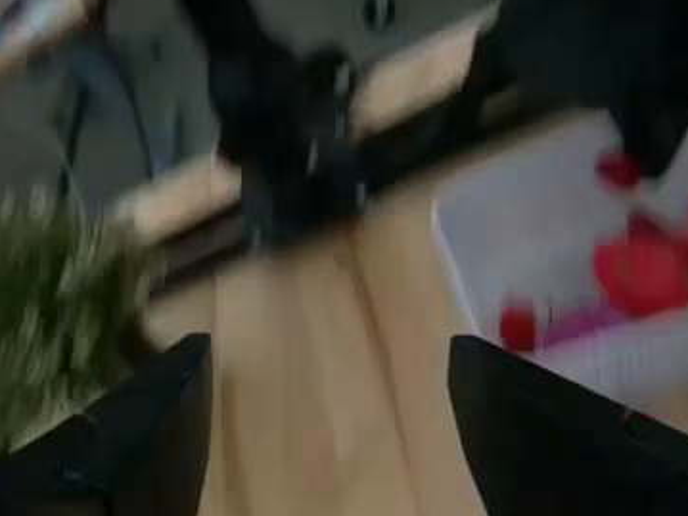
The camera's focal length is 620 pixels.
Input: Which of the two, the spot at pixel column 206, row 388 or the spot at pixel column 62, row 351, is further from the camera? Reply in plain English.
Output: My answer is the spot at pixel column 62, row 351.
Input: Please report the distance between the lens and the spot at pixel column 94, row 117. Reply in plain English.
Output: 283.5 cm or so.
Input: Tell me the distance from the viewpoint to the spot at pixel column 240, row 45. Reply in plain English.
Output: Maybe 45.4 cm.
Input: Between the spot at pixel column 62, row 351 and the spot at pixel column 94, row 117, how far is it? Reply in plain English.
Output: Just about 272.7 cm.
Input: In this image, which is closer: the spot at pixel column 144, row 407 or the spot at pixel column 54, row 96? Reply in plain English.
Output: I'd say the spot at pixel column 144, row 407.
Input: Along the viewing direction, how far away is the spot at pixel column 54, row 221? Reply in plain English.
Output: That's 43.2 cm.
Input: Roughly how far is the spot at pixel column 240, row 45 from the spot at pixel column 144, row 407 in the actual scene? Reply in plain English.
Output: They're about 42.3 cm apart.
